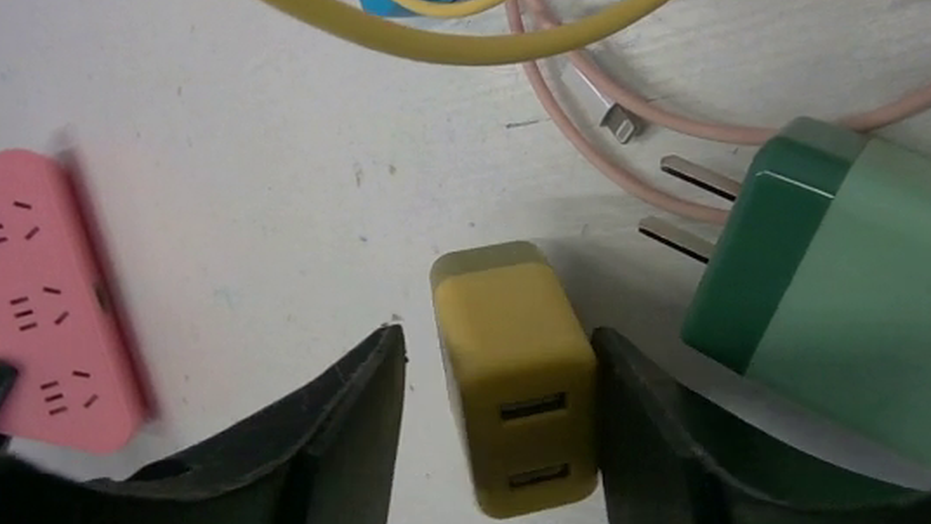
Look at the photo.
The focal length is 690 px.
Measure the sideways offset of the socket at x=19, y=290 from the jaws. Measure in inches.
Just about 8.8 in to the left.

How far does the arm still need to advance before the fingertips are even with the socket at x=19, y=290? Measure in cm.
The socket at x=19, y=290: 10.8 cm.

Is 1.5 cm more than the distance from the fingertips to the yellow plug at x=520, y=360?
no

